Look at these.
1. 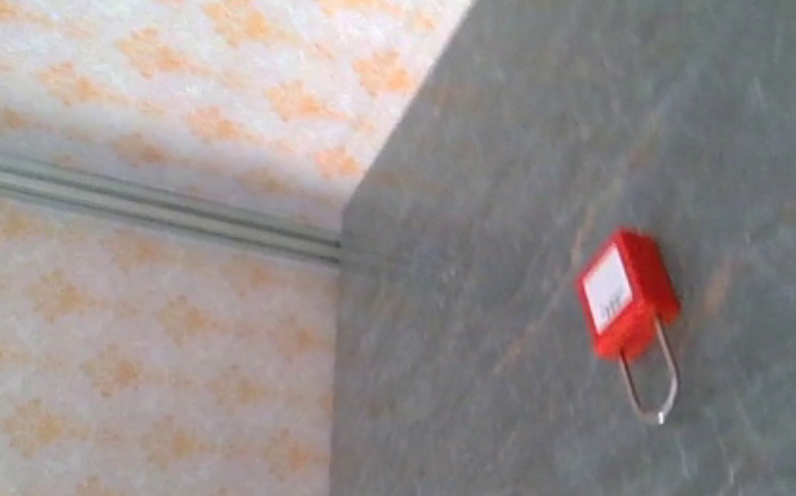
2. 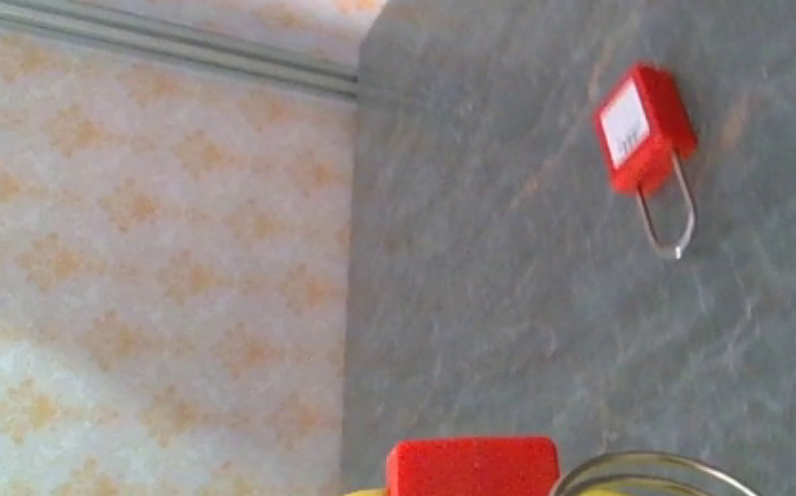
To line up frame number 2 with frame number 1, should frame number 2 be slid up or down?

down

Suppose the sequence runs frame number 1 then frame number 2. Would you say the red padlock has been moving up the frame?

yes

